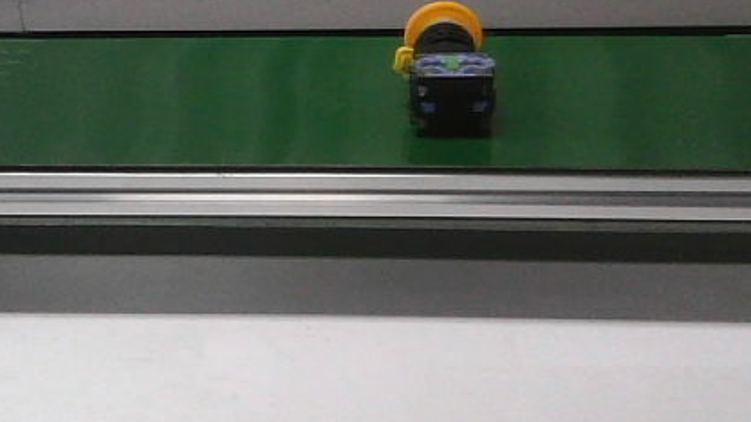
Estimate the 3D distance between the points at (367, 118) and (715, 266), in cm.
17.3
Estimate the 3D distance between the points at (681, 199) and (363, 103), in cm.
14.5
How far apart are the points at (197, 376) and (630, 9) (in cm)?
46.7
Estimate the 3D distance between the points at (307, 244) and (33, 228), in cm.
14.0
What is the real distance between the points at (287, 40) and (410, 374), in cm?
20.7
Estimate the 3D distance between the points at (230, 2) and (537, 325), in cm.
40.8
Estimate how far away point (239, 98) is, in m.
0.422
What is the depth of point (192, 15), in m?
0.696
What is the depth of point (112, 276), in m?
0.407
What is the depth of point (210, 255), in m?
0.422
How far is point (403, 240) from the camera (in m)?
0.430
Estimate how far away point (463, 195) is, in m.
0.362
